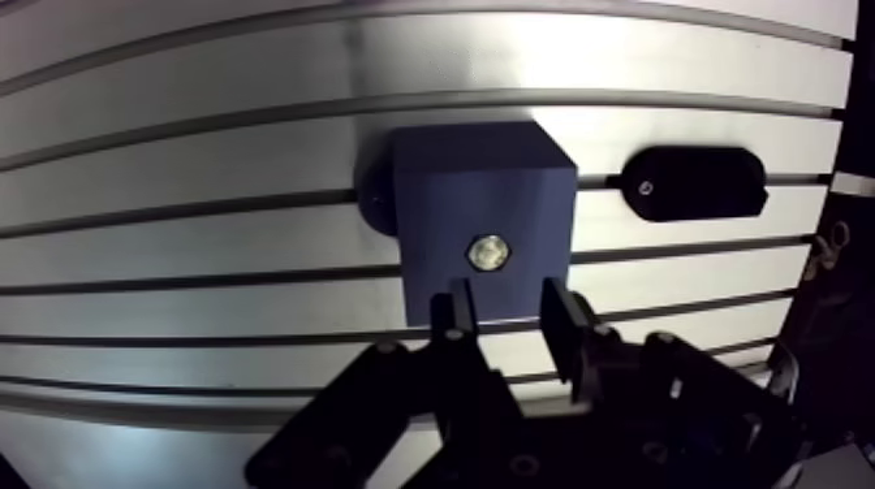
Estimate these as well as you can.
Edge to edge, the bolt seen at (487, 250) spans 1.6 cm.
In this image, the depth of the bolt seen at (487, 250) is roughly 20.8 cm.
